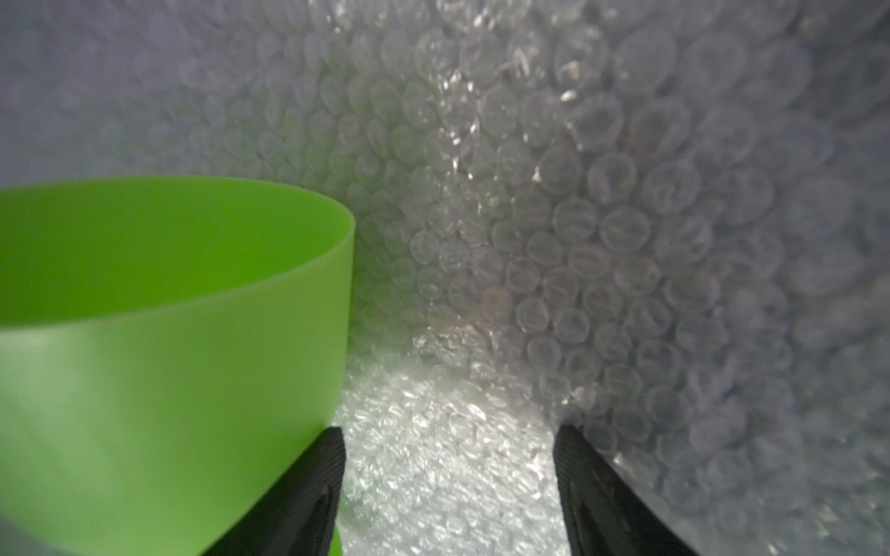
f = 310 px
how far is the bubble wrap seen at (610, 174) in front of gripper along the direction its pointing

1.1cm.

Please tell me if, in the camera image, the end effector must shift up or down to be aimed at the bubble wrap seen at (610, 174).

Up.

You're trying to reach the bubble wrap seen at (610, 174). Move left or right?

Right.

